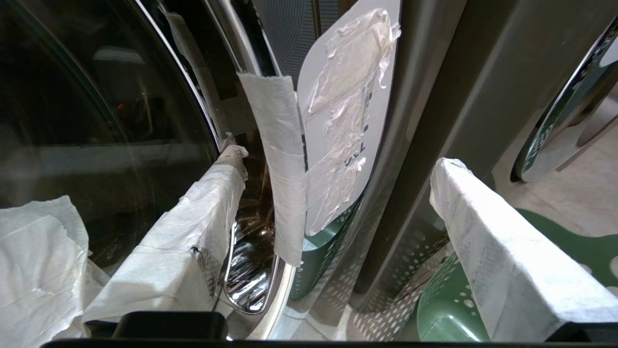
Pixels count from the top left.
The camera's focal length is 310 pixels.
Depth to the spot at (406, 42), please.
Roughly 17.8 centimetres.
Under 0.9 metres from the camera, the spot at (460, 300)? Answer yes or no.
Yes.
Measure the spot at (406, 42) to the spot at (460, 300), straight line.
Roughly 51.1 centimetres.
